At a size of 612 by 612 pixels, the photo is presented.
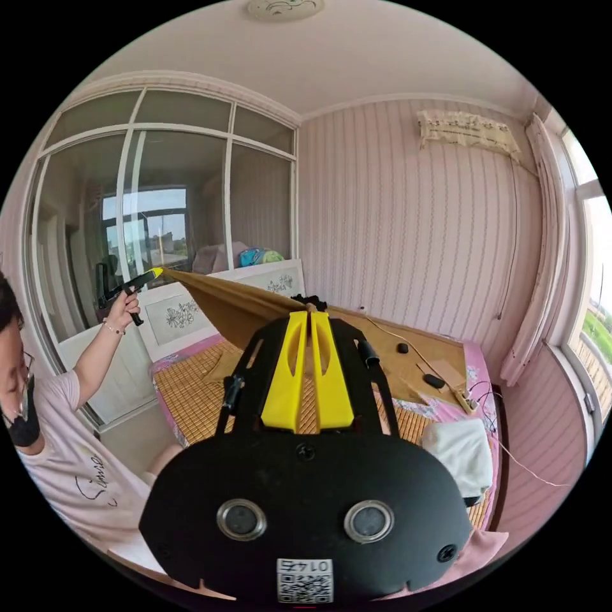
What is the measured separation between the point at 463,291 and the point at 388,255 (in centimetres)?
75.0

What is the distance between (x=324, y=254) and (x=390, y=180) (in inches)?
40.07

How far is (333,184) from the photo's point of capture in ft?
5.060

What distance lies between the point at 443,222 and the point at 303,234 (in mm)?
1469

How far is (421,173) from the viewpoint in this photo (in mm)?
1025

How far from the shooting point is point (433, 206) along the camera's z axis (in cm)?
109.1

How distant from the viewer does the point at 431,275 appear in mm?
1311

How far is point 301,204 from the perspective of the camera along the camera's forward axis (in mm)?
1847

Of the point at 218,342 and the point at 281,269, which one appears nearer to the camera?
the point at 218,342

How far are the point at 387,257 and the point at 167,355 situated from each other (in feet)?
6.653

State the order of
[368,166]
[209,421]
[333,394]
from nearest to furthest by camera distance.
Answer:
[333,394] < [209,421] < [368,166]

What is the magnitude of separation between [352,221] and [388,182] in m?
0.510

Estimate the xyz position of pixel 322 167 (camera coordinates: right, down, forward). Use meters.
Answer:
(0.164, -1.524, 1.524)

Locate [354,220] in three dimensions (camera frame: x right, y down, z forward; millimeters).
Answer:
(454, -895, 1571)

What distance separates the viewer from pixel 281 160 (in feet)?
5.343

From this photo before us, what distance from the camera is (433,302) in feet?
4.506

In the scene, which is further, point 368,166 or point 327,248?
point 327,248

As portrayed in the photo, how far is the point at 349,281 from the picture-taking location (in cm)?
184.5

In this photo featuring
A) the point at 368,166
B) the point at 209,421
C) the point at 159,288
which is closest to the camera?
the point at 209,421

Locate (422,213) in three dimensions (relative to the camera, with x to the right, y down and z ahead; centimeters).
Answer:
(95.8, -82.6, 117.2)

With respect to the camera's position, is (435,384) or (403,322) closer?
(435,384)

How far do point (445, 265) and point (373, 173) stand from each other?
1035 millimetres

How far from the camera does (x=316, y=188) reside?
1.663 m
